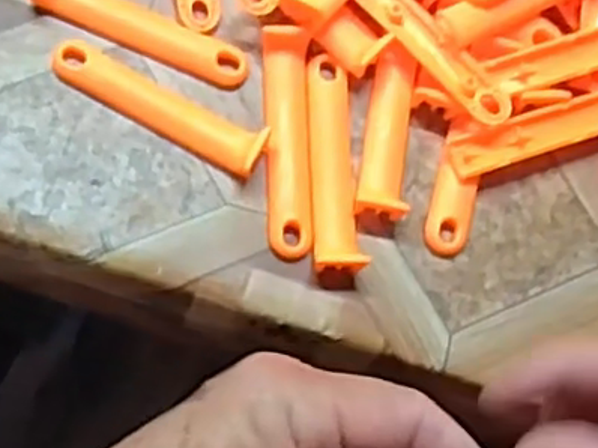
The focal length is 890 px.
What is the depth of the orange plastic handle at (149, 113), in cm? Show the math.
Opposite edges: (51, 56), (259, 159)
Physical size ≈ 7.6 cm
Size in pixels = √((259 − 51)² + (159 − 56)²) = 232 px
Distance from the camera = focal length × physical size / size in pixels = 890 × 7.6 / 232 = 29.2 cm
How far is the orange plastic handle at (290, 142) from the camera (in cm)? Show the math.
Opposite edges: (285, 25), (288, 261)
Physical size ≈ 7.9 cm
Size in pixels = √((288 − 285)² + (261 − 25)²) = 236 px
Distance from the camera = focal length × physical size / size in pixels = 890 × 7.9 / 236 = 29.8 cm
